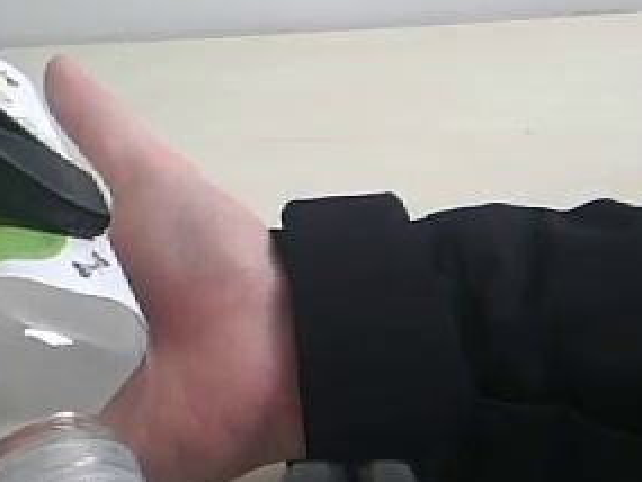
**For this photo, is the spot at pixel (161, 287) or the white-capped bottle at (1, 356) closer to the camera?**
the white-capped bottle at (1, 356)

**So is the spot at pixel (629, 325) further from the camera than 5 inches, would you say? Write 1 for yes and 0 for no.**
1

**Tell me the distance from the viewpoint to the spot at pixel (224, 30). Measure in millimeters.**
~688 millimeters

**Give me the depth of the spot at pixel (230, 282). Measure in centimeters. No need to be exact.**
~29 centimeters

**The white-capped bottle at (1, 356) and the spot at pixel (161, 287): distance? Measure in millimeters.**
~58 millimeters

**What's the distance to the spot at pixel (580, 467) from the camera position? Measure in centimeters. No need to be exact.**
~27 centimeters

